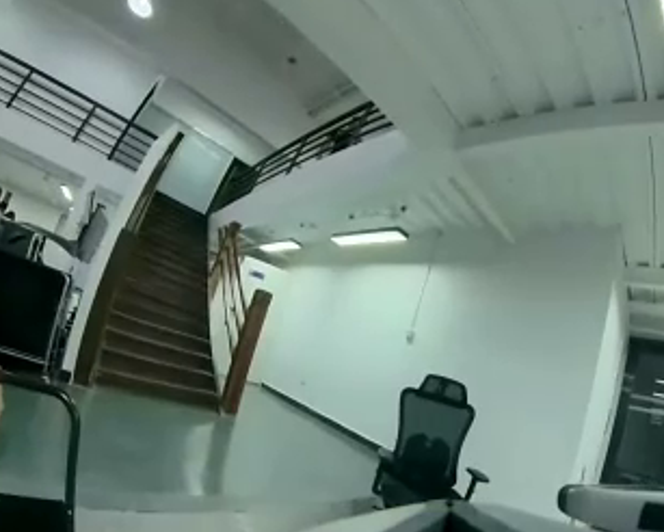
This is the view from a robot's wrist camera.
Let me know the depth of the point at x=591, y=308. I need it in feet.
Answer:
Around 6.6 feet.
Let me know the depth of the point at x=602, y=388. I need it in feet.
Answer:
Around 6.7 feet.
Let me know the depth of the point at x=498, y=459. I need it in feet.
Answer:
Around 6.7 feet.
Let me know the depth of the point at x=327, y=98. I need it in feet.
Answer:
Around 23.0 feet.
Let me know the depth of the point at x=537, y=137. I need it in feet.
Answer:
Around 5.4 feet.
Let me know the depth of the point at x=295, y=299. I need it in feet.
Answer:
Around 18.4 feet.
